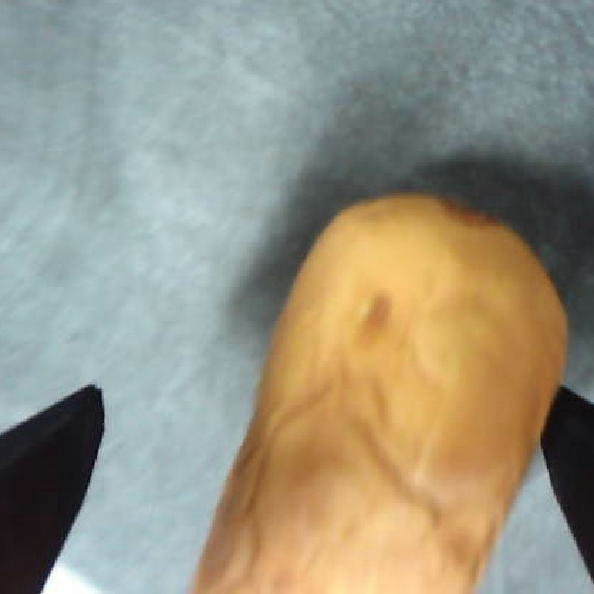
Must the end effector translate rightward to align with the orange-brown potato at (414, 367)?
Yes
